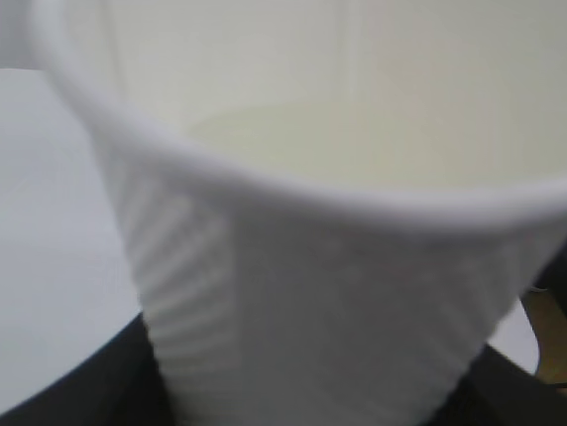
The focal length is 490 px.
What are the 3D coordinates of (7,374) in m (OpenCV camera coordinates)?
(-0.152, 0.089, 0.275)

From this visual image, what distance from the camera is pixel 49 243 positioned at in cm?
36.2

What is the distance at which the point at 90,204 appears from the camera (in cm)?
40.4

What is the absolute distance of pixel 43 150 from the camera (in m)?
0.46

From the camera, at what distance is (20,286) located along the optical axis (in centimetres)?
32.8

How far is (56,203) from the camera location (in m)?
0.40

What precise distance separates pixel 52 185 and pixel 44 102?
0.17 m

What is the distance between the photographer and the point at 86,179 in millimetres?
432

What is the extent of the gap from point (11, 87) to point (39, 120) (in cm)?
9.6

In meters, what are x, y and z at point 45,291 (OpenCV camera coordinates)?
(-0.156, 0.051, 0.325)

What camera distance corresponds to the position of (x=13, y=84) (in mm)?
572

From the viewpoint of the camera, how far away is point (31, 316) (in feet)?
1.01

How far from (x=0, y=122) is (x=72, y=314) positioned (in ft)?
0.95

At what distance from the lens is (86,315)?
310 millimetres

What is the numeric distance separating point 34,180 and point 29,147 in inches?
2.39

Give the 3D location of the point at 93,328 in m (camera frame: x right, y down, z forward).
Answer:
(-0.116, 0.070, 0.303)
